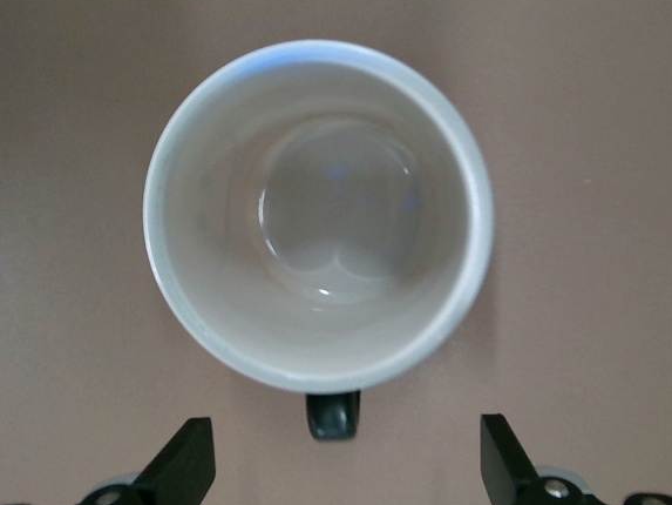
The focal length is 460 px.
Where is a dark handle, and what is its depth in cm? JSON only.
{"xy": [332, 412], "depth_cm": 15.4}
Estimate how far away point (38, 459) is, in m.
0.223
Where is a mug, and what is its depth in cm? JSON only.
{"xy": [319, 199], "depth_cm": 20.8}
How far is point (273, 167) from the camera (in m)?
0.206
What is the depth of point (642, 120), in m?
0.206
